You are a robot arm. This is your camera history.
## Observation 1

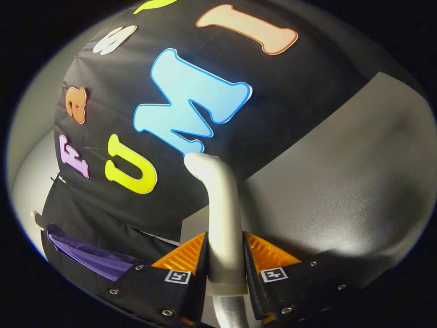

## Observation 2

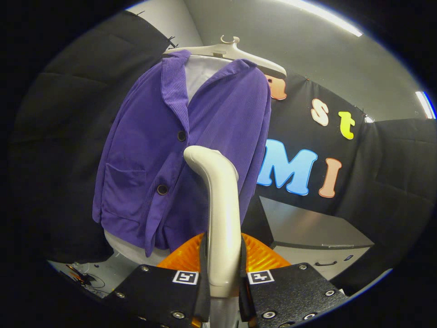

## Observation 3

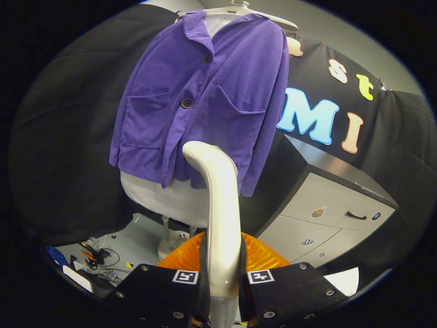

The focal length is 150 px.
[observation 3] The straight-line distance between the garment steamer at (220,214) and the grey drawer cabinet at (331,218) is 36.2 centimetres.
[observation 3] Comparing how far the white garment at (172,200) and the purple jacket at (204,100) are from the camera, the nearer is the purple jacket.
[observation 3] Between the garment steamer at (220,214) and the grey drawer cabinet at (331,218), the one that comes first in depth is the garment steamer.
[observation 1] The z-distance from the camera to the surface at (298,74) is 31.0 centimetres.
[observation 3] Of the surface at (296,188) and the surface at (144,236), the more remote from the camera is the surface at (144,236).
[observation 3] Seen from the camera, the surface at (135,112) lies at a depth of 28.1 centimetres.
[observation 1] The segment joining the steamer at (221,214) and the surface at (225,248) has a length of 3.7 centimetres.
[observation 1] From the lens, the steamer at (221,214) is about 13.0 centimetres away.
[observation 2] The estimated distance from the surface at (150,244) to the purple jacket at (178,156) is 20.3 centimetres.
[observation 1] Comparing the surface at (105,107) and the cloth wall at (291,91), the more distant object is the surface at (105,107).
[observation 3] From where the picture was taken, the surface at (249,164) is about 28.4 centimetres away.
